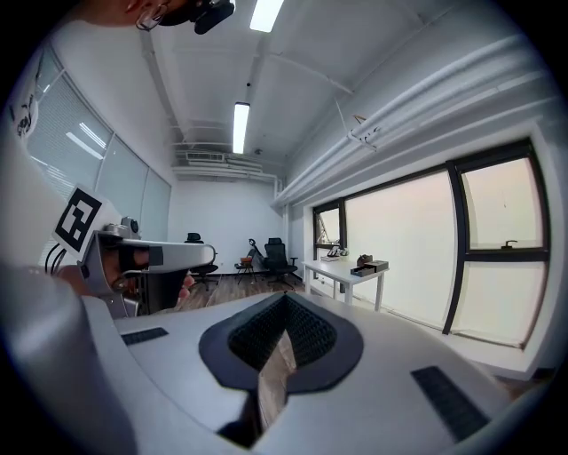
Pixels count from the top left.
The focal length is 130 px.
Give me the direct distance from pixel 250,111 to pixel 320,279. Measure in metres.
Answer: 3.48 m.
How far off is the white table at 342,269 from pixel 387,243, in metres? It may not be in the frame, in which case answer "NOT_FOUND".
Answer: 0.80 m.
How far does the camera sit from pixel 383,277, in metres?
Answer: 1.18 m.
